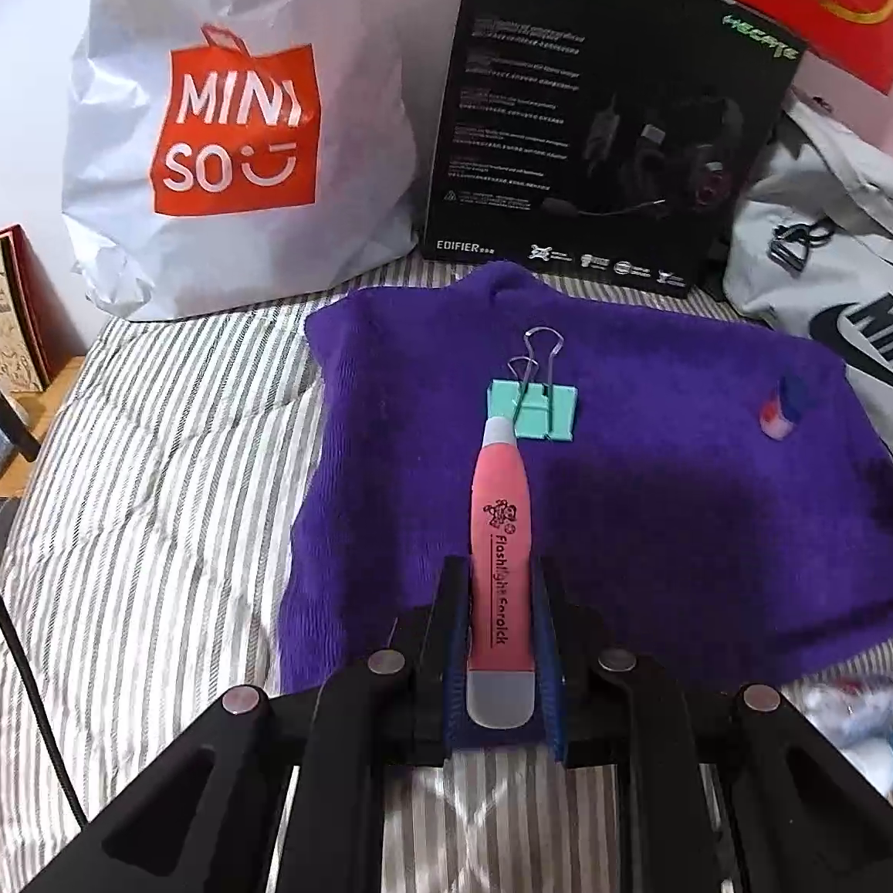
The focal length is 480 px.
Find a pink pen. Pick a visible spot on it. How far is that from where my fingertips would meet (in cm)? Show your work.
Where the fingertips would meet: pixel (497, 573), depth: about 13.1 cm
Pink pen: pixel (498, 576), depth: about 11.6 cm
Ahead = object depth - fingertip depth = 11.6 - 13.1 = -1.5 cm
Right of the fingertips: about 0.0 cm
Down from the fingertips: about -0.3 cm
Distance = sqrt(ahead^2 + right^2 + down^2) = sqrt((-1.5)^2 + 0.0^2 + (-0.3)^2) = 1.5 cm
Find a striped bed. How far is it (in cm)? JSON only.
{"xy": [149, 499], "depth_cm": 18.4}
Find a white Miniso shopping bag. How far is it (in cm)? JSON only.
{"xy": [226, 138], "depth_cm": 14.8}
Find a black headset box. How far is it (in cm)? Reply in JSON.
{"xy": [613, 138], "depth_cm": 23.8}
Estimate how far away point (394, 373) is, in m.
0.227
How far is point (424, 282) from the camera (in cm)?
30.0
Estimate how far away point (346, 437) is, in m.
0.183
